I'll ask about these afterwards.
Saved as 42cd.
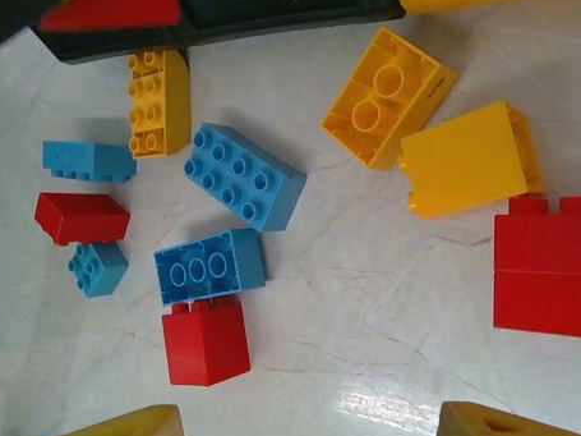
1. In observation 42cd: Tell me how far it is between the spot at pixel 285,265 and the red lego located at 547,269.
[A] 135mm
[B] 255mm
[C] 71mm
[A]
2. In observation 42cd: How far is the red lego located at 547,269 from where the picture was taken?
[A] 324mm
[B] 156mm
[B]
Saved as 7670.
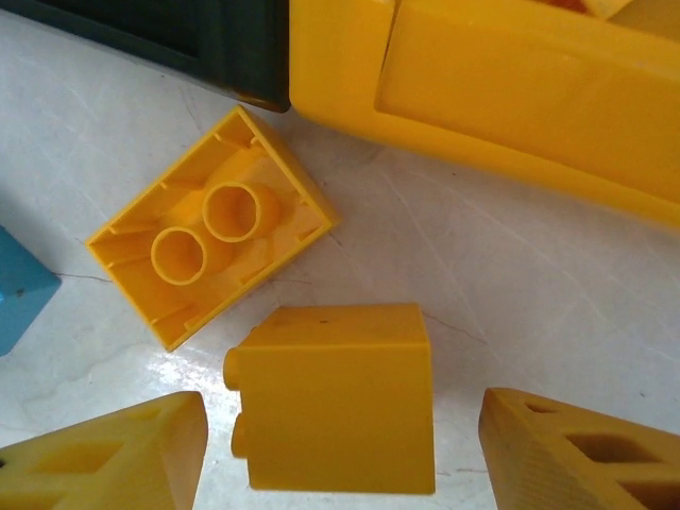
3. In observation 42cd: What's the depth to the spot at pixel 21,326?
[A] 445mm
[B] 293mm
[A]
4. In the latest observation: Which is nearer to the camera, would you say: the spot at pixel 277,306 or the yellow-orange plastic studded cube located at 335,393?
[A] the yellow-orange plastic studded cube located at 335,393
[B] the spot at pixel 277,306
[A]
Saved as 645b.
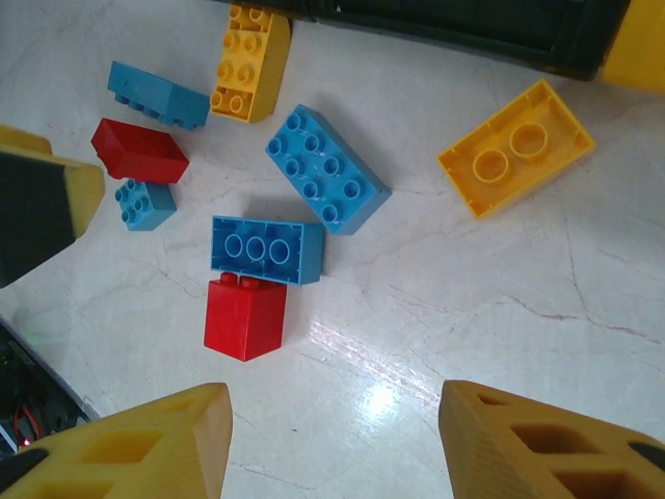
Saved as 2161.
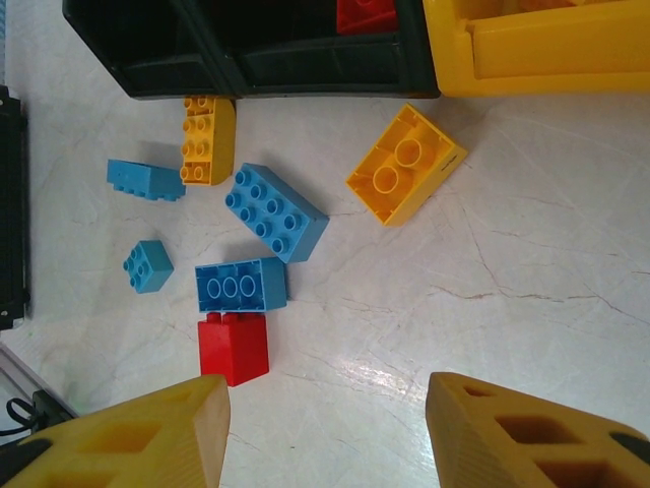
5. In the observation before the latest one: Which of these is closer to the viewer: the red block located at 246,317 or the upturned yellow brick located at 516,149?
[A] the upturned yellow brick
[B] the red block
[A]
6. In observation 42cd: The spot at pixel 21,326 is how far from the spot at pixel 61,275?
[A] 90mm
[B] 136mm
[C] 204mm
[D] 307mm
[A]
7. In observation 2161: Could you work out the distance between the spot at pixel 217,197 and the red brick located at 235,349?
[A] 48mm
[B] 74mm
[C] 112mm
[C]
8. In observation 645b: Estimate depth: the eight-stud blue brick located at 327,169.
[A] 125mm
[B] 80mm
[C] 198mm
[C]
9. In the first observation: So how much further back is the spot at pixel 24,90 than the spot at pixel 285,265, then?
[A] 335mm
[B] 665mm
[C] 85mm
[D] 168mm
[D]
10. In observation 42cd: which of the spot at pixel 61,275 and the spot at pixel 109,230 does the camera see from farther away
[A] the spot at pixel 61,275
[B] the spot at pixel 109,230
[A]
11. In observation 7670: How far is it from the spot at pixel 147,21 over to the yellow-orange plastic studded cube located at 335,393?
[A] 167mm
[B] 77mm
[B]
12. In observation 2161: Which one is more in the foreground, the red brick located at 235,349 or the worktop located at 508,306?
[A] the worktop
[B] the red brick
[A]
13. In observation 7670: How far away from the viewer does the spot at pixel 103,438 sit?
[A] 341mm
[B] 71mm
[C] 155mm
[B]
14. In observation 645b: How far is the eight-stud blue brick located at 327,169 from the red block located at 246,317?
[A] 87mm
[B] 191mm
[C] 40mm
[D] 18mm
[A]
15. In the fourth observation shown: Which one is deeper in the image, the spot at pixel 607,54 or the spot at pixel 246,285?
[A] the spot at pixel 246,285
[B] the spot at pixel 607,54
[A]
